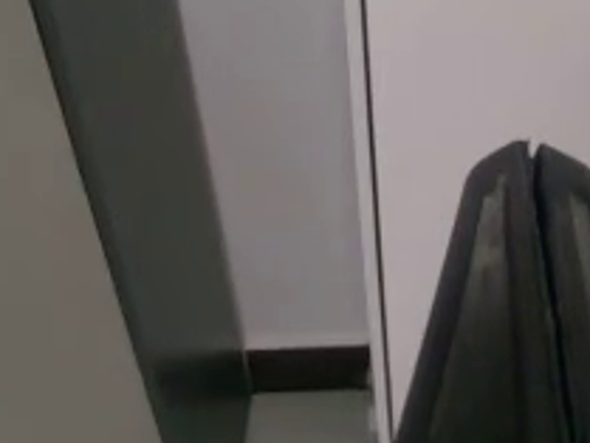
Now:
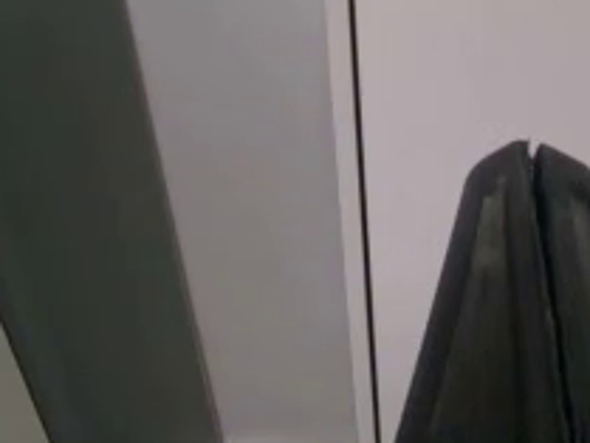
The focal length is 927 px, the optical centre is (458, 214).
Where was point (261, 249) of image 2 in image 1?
[278, 154]
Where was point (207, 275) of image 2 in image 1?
[231, 179]
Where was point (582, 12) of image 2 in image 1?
out of view
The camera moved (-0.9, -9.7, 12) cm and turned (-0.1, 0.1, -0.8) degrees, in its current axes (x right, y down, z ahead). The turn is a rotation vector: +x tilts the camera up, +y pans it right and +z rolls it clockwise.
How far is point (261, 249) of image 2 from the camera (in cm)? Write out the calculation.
In image 1: (278, 154)
Lens distortion: small
With the camera's turn undone = (278, 154) rotated by (0.1, -0.1, 0.8) degrees = (277, 150)
Parallax in y = 150 − 249 = -99 px
Pixels from centre = 150 − 214 = -64 px
Depth = (focal length × move down − pixels from centre × move ahead) / parallax = (927 × (-9.7) − (-64) × 12) / (-99) = (-8991.9 − (-768)) / (-99) = -8223.9 / (-99) = 83.1 cm
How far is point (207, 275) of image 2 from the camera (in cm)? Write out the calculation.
In image 1: (231, 179)
Lens distortion: small
With the camera's turn undone = (231, 179) rotated by (0.1, -0.1, 0.8) degrees = (230, 174)
Parallax in y = 174 − 275 = -101 px
Pixels from centre = 174 − 214 = -40 px
Depth = (focal length × move down − pixels from centre × move ahead) / parallax = (927 × (-9.7) − (-40) × 12) / (-101) = (-8991.9 − (-480)) / (-101) = -8511.9 / (-101) = 84.3 cm
